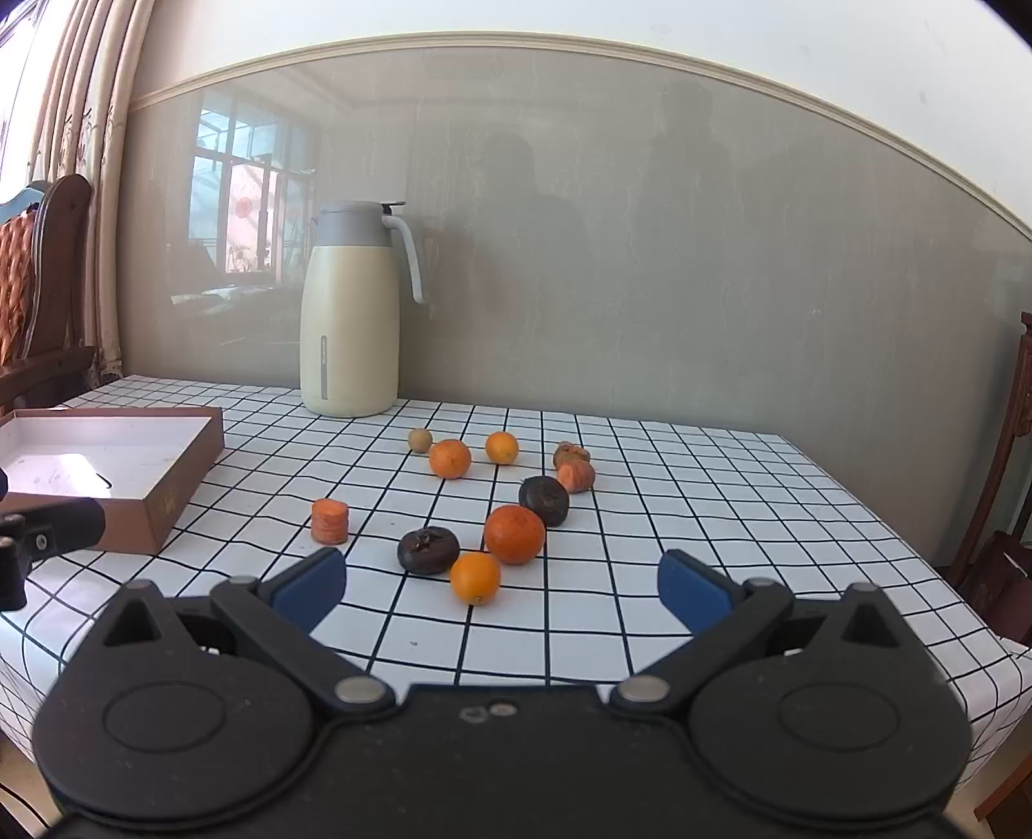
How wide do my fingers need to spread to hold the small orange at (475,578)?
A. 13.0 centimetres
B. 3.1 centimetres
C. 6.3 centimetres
B
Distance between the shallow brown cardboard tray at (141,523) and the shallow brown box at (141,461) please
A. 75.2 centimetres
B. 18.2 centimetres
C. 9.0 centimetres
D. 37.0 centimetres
B
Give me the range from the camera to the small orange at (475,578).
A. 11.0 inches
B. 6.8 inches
A
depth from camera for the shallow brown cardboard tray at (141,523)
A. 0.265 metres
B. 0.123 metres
A
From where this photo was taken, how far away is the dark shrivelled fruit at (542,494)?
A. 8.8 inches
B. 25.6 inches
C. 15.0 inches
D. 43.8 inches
C
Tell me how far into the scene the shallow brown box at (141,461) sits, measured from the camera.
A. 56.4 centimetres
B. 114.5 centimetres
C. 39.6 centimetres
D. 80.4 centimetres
C
